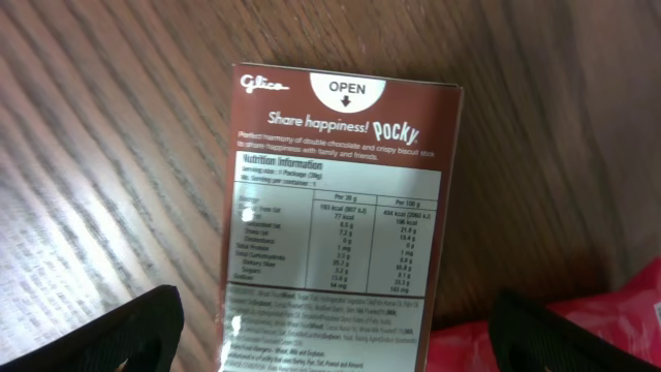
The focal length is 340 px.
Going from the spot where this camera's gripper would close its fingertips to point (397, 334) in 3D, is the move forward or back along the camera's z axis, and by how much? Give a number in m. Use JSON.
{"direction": "forward", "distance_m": 0.022}

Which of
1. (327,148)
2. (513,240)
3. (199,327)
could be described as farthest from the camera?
(513,240)

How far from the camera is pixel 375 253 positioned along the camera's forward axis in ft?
0.372

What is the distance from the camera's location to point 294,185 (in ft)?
0.362

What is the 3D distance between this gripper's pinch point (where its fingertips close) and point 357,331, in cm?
2.8

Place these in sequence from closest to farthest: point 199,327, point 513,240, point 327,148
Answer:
point 327,148
point 199,327
point 513,240

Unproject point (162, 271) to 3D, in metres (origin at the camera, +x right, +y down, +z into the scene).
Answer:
(-0.069, 0.034, 0.134)

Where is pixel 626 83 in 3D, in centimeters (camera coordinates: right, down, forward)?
(14.2, -5.0, 16.1)

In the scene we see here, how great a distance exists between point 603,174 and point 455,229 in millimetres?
83

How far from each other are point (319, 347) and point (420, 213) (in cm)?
5.8

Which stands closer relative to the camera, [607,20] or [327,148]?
[327,148]

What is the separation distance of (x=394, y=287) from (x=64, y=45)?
0.475 ft

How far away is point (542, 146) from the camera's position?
0.516 feet

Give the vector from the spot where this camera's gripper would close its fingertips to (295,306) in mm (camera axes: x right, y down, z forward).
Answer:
(-12, 7, 18)

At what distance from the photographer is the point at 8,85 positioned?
0.117 meters

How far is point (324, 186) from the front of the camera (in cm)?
11.1

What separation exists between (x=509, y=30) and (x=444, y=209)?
0.093 metres

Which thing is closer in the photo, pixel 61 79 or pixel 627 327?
pixel 61 79

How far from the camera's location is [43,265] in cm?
12.6

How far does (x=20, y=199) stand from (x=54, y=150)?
22 millimetres

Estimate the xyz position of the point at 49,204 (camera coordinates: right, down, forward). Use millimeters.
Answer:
(-106, 7, 124)

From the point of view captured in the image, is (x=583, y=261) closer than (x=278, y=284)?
No

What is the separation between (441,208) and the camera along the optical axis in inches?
4.51

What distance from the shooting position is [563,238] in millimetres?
165

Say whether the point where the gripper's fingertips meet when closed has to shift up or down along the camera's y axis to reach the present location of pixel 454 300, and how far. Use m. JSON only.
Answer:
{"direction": "down", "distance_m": 0.020}

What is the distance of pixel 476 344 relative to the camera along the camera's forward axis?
142mm

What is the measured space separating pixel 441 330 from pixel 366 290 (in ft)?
0.200
